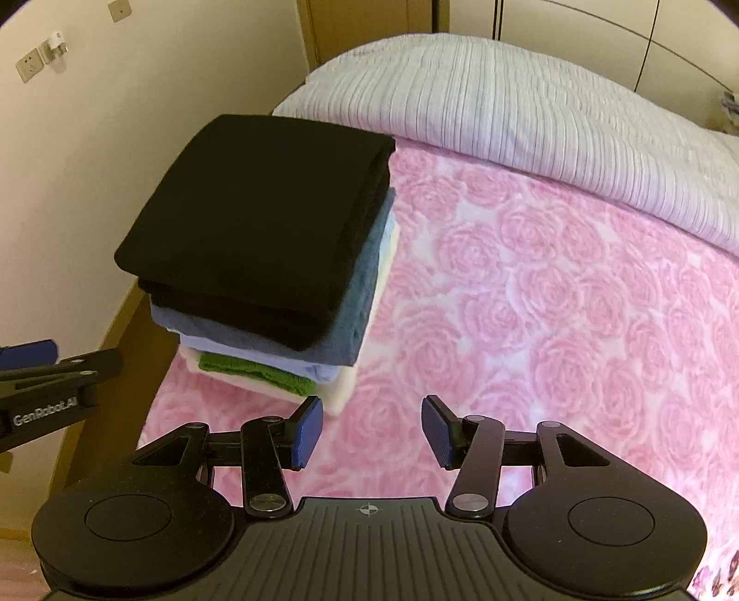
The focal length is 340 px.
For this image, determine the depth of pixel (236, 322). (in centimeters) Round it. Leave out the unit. 31
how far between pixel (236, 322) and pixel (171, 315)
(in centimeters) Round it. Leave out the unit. 10
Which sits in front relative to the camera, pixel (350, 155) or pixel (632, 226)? pixel (350, 155)
